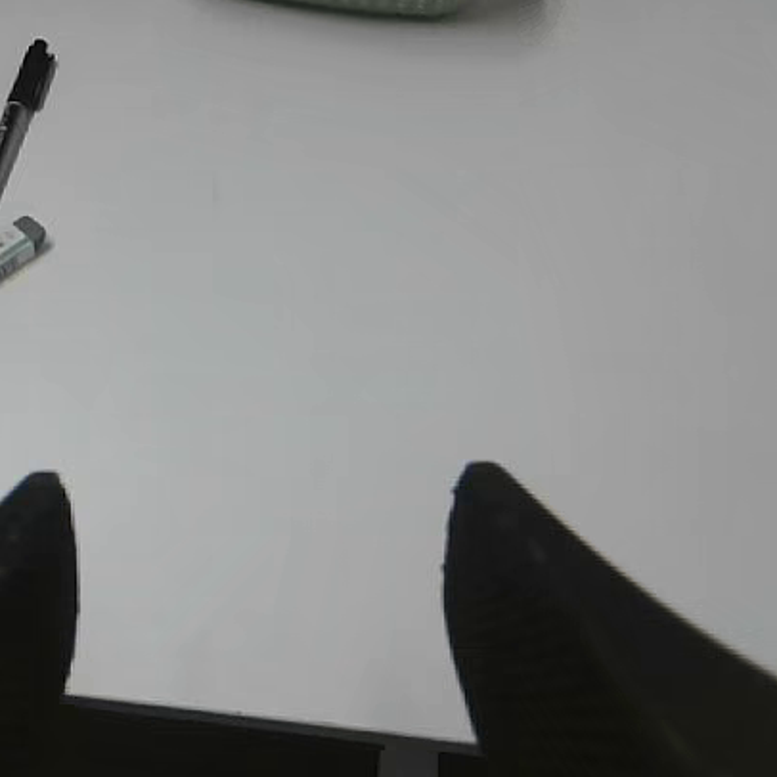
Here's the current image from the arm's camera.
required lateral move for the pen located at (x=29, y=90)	Left.
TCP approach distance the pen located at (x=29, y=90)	36 cm.
